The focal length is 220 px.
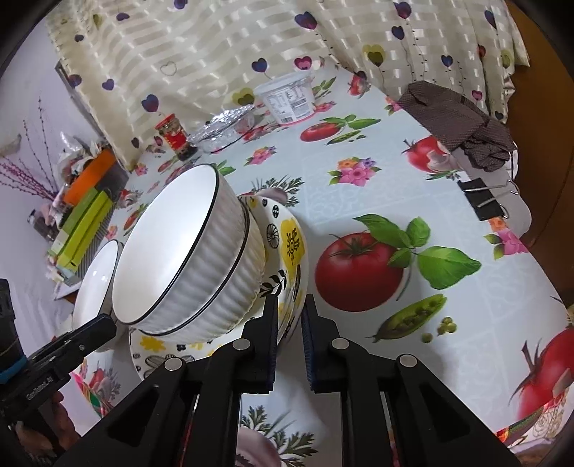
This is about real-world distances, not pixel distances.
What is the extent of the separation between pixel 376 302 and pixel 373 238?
55mm

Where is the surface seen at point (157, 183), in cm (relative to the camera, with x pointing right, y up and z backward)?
(-36.9, 17.2, -53.8)

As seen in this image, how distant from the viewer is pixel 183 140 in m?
0.503

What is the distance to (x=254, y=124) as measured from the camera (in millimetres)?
474

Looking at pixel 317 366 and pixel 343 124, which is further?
pixel 343 124

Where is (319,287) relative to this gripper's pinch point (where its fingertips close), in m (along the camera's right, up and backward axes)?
(0.025, 0.003, -0.037)

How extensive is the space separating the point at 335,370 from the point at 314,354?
0.010 meters

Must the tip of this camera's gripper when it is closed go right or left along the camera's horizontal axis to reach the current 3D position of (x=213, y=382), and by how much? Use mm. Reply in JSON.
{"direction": "left", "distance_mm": 23}

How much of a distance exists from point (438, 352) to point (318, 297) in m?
0.096

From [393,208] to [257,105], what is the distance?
1.988 ft

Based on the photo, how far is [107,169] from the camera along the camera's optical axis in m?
0.615

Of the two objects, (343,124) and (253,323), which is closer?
(253,323)

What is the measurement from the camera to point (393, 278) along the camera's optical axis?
0.474 feet

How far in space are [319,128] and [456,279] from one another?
30.7 cm

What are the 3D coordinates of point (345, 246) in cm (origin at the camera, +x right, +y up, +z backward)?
(4.9, -0.2, -17.8)

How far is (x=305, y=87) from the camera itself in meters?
0.330

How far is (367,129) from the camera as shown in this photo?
273 mm

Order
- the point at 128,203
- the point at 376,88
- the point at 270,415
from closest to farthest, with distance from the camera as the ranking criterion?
the point at 270,415
the point at 376,88
the point at 128,203

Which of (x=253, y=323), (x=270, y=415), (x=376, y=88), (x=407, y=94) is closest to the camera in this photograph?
(x=253, y=323)

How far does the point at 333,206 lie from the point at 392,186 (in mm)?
63

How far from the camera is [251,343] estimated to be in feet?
0.252

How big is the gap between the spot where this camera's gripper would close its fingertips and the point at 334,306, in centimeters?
4.1

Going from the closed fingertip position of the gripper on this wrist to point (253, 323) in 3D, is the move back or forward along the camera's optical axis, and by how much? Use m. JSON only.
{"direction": "back", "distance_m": 0.037}

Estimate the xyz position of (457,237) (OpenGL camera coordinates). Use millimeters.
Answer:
(136, 5, -137)

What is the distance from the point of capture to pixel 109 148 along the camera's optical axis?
2.003 ft

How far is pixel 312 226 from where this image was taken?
206 millimetres
